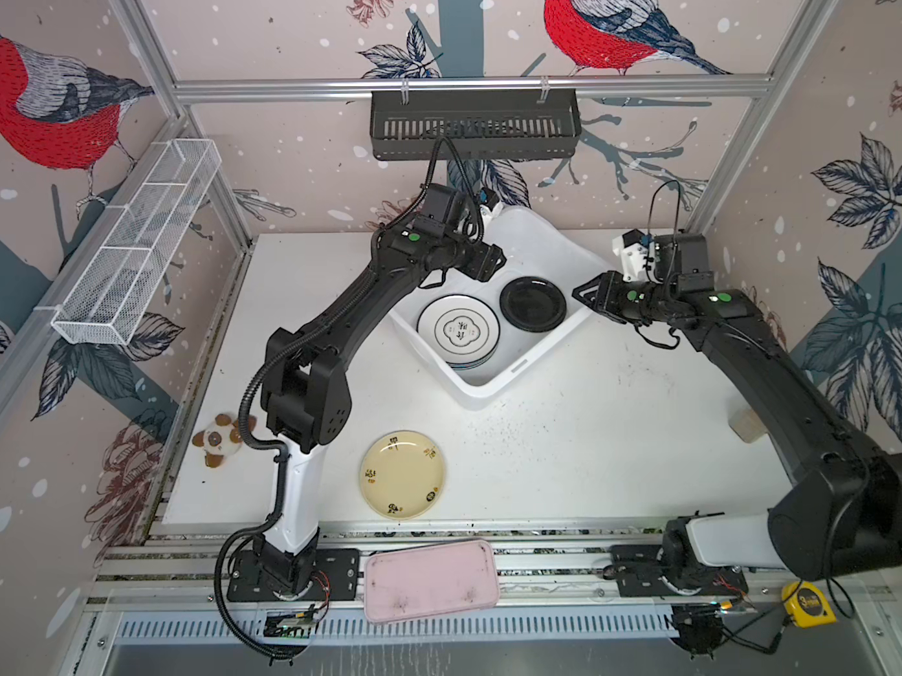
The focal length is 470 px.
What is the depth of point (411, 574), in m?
0.726
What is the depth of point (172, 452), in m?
0.932
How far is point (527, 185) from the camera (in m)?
1.171
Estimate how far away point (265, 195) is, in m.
1.179
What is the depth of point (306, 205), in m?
1.211
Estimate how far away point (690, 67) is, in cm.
93.8
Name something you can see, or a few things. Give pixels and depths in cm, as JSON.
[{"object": "yellow plate", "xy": [402, 476], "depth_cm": 85.2}, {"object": "white plate black rim", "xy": [462, 328], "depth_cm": 102.7}, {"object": "aluminium frame post", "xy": [185, 124], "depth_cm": 98.1}, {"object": "white mesh wire shelf", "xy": [130, 264], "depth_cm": 76.8}, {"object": "pink pad", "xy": [413, 580], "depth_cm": 71.6}, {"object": "black hanging wire basket", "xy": [404, 125], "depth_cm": 95.6}]
